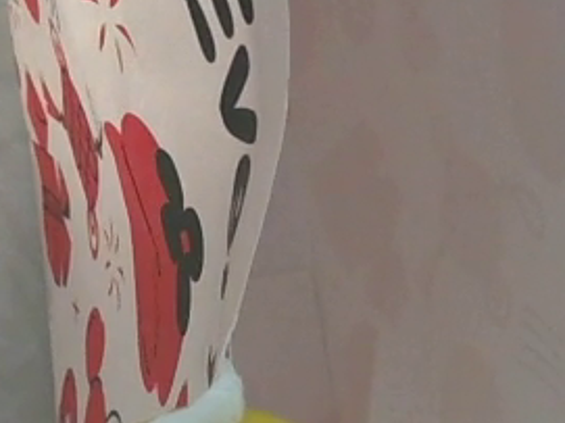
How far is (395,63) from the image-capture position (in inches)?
14.47

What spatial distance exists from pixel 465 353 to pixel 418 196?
0.227ft

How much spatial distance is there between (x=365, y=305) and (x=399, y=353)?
2.4cm

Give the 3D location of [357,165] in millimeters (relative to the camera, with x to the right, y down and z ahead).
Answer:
(32, -21, 361)

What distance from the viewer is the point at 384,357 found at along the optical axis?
357mm

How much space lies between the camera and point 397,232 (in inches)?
14.28

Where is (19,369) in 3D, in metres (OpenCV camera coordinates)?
(-0.104, 0.063, 0.323)

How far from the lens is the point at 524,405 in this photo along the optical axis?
36.2cm

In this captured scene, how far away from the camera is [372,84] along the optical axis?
0.36 m

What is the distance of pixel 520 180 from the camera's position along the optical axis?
0.37 meters

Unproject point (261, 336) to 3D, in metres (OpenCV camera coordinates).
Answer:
(-0.009, 0.051, 0.347)

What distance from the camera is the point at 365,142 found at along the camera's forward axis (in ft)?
1.19

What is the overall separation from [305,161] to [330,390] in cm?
9.7

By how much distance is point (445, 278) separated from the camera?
36.4 cm

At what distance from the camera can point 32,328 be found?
32.5 cm
